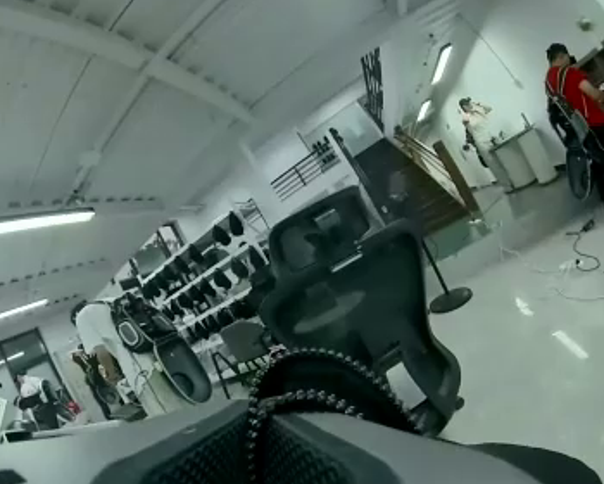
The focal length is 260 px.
Q: Depth-wise, which is further back, point (244, 299) or point (413, 244)?
A: point (244, 299)
Q: So how far away from us is point (263, 261) in this picture in metres? Digits only.
A: 2.66
Q: Say the depth of point (240, 106). [metres] Digits only.
A: 2.78
Q: what depth is point (311, 291) at
[metres] Digits only.
A: 0.71
Q: Need depth of point (251, 130) from the camera. [metres] Digits only.
A: 3.13
